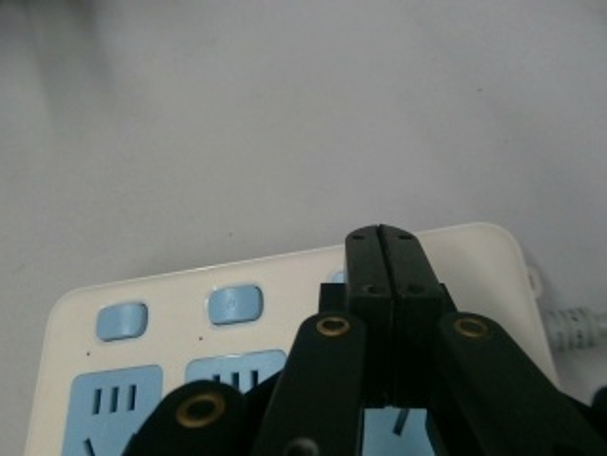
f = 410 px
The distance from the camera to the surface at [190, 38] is 24 cm.
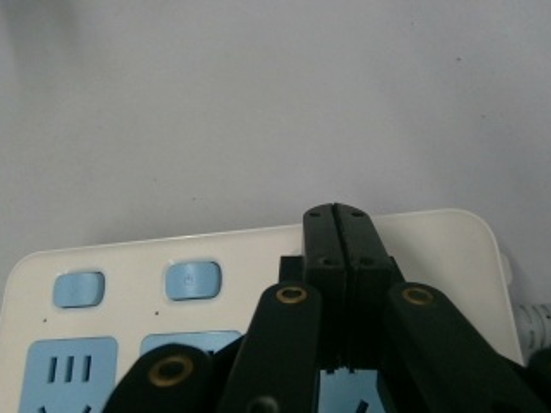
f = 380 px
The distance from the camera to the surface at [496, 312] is 10 cm.
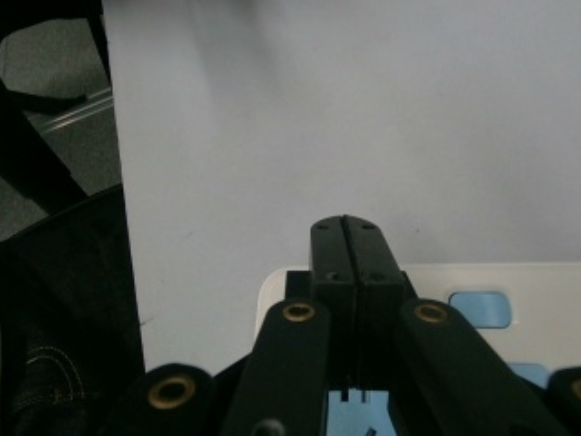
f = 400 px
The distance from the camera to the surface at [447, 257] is 16 cm.
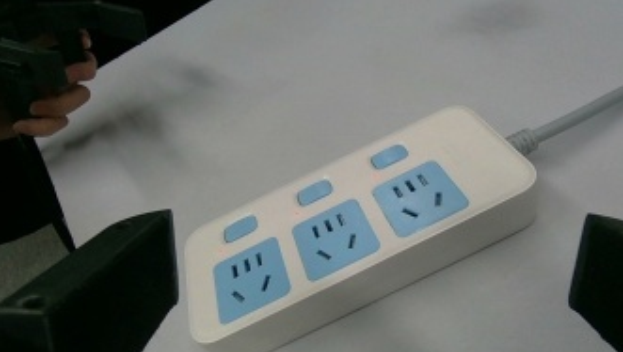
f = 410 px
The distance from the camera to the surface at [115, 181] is 35 cm.
